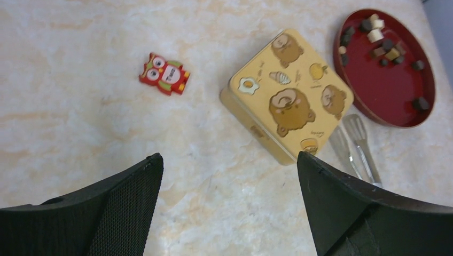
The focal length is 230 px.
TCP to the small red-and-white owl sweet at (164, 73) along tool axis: 216 mm
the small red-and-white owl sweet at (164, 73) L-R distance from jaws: left by 103 mm
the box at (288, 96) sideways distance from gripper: right by 95 mm
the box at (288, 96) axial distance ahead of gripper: 201 mm
